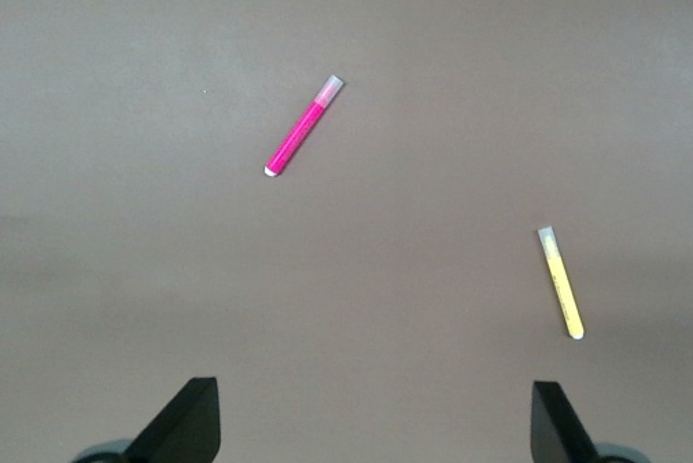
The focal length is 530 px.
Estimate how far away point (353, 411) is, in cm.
62.3
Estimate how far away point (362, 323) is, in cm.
61.2
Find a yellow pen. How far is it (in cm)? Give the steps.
Position in the image: (548, 239)
Edge pixels: (545, 228), (578, 339)
Size in pixels = sqrt((578 - 545)^2 + (339 - 228)^2) = 116 px
Physical size ≈ 13.3 cm
Depth = focal length * physical size / size in pixels = 530 * 13.3 / 116 = 60.8 cm
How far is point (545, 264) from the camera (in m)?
0.598
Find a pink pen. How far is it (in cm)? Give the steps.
Position in the image: (313, 111)
Edge pixels: (268, 174), (338, 77)
Size in pixels = sqrt((338 - 268)^2 + (174 - 77)^2) = 120 px
Physical size ≈ 13.2 cm
Depth = focal length * physical size / size in pixels = 530 * 13.2 / 120 = 58.3 cm
